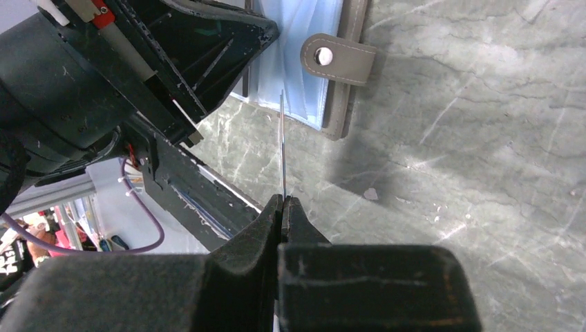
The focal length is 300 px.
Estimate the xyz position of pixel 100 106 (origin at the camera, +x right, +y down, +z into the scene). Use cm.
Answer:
(-9.4, -2.8, 14.1)

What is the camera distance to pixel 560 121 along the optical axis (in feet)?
0.416

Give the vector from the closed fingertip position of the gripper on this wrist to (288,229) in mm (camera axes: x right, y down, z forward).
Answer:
(2, 3, -50)

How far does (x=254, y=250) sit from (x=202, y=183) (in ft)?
0.953

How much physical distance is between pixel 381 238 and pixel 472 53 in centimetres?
12.5

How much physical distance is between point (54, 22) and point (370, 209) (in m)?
0.189

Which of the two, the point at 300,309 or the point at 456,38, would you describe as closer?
the point at 300,309

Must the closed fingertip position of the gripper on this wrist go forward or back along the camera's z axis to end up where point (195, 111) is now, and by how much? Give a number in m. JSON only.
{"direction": "forward", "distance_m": 0.029}

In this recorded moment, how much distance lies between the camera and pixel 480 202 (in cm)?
15.8

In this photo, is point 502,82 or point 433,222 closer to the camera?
point 502,82

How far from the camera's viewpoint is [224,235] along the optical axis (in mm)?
345

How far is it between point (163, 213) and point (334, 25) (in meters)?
0.404

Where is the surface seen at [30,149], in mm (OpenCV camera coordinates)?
(-122, -7, 135)

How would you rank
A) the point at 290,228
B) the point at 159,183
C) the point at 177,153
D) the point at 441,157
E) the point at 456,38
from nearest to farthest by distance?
the point at 290,228
the point at 456,38
the point at 441,157
the point at 177,153
the point at 159,183

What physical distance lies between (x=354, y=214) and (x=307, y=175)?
0.048m

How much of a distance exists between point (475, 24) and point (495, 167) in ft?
0.226

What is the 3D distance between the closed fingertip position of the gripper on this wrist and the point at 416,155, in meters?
0.082

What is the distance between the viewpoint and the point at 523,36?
127 millimetres

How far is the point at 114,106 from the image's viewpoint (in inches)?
5.69

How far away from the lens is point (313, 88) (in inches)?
7.62

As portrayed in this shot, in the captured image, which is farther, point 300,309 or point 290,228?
point 290,228

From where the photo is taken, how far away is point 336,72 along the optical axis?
0.160 meters

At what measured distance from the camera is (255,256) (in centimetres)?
7.6

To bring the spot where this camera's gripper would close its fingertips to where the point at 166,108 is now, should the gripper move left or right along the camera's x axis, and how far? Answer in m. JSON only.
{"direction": "left", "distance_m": 0.066}

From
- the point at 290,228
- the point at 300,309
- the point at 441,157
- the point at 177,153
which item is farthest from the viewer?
the point at 177,153

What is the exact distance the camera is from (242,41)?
189 millimetres

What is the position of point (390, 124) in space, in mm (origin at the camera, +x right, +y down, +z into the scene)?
(55, -24, 178)
